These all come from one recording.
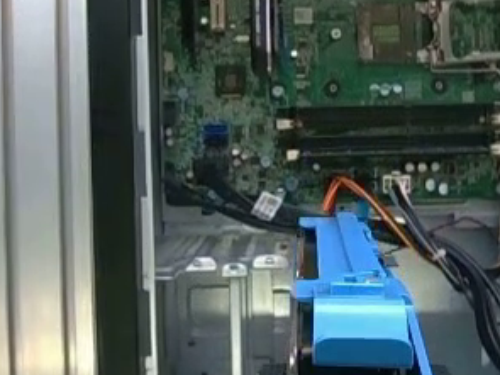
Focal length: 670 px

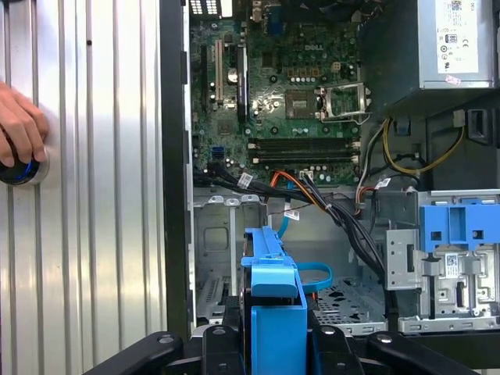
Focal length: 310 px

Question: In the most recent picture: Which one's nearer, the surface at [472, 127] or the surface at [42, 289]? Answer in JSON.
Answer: {"value": "surface at [472, 127]"}

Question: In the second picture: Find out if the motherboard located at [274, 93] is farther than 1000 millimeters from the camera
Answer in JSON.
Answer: {"value": false}

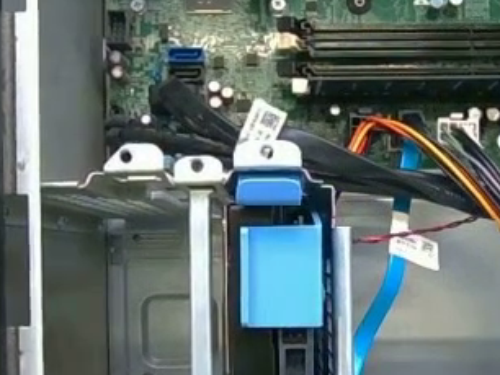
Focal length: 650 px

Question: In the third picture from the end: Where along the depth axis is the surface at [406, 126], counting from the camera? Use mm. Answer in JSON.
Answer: {"value_mm": 459}

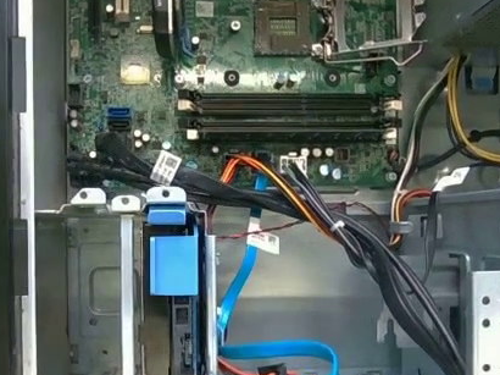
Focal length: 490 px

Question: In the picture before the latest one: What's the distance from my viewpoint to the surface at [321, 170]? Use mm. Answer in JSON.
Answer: {"value_mm": 247}

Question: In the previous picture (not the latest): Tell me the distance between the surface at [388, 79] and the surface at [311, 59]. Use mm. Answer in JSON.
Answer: {"value_mm": 43}

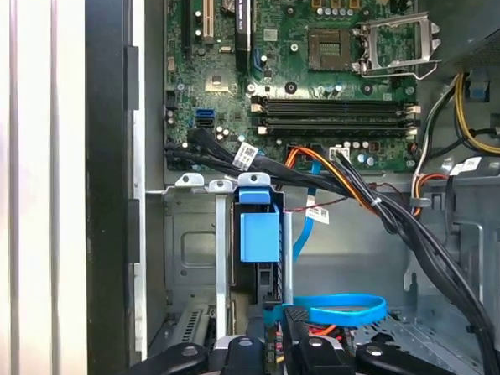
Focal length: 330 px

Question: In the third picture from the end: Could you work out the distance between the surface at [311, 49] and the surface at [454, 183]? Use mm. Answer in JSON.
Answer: {"value_mm": 93}

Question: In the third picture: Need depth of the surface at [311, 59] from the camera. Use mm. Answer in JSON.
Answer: {"value_mm": 306}

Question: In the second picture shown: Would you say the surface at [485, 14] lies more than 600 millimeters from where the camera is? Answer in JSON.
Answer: {"value": false}

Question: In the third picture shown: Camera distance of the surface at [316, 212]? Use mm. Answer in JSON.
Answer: {"value_mm": 177}

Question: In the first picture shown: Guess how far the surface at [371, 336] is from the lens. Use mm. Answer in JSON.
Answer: {"value_mm": 123}

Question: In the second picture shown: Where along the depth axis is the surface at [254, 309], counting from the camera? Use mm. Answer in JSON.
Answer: {"value_mm": 120}

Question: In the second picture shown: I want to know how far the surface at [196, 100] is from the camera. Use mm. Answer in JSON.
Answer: {"value_mm": 445}

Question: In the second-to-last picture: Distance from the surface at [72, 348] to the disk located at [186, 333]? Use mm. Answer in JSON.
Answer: {"value_mm": 174}

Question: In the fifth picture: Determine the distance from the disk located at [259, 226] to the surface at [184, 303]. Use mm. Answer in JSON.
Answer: {"value_mm": 190}

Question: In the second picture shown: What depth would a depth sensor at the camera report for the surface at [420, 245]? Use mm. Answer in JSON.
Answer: {"value_mm": 307}

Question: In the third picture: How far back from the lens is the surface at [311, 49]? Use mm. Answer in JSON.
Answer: {"value_mm": 304}

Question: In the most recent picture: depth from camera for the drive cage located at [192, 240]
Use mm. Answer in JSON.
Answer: {"value_mm": 330}

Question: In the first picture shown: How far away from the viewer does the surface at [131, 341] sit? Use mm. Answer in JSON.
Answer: {"value_mm": 324}

